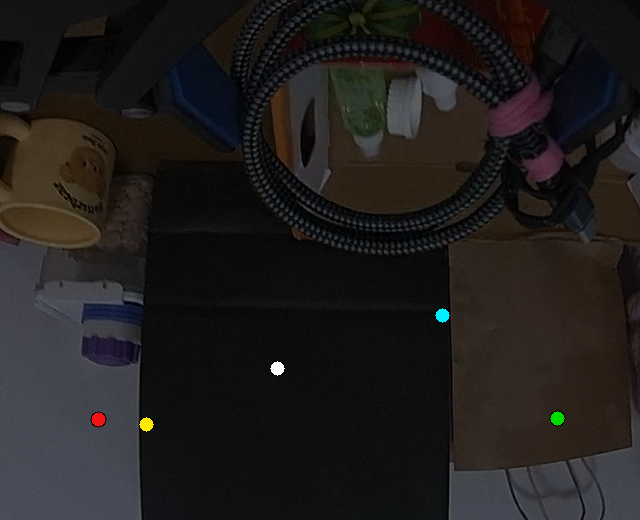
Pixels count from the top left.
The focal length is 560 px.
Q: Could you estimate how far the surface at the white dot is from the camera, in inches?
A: 17.3 inches.
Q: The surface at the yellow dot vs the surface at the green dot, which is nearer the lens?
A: The surface at the yellow dot.
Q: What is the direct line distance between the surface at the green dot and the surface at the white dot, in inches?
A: 10.8 inches.
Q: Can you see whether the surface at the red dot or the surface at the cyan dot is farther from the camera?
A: The surface at the red dot.
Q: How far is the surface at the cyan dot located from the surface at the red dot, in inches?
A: 14.3 inches.
